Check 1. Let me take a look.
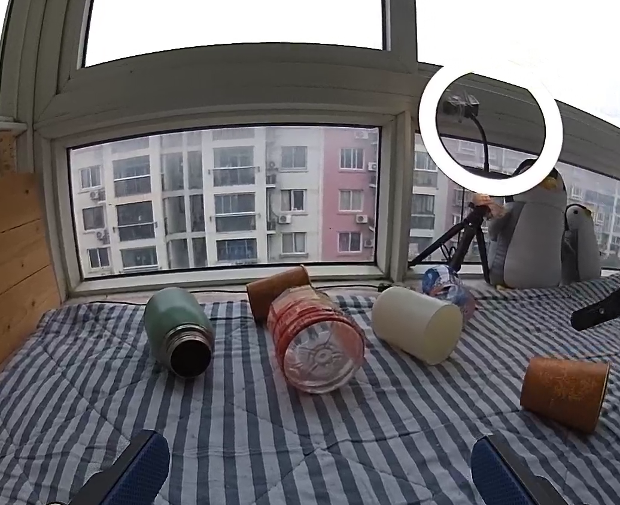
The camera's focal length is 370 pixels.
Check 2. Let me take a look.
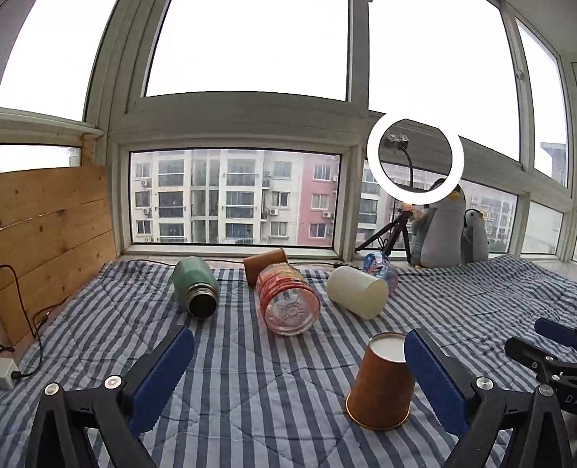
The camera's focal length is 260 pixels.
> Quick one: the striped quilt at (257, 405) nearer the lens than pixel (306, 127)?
Yes.
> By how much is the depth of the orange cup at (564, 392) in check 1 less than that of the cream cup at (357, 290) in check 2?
0.131 m.
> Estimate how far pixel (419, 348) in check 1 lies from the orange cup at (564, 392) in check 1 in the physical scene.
0.164 m.
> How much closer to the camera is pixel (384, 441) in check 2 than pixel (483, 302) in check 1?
0.406 m.
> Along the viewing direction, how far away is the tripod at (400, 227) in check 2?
0.640 m.
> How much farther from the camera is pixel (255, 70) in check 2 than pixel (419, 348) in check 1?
0.222 m.
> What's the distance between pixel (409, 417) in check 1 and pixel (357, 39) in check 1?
0.643 m.
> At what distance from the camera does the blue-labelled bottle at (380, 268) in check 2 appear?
0.513 m.
